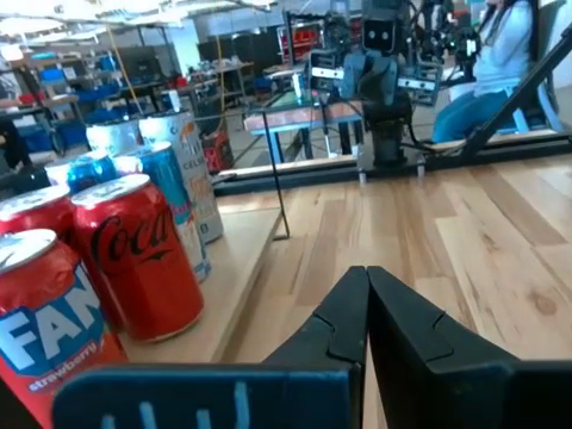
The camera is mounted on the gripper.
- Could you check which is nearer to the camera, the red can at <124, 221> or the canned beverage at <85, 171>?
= red can
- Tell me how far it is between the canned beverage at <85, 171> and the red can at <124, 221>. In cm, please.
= 11.3
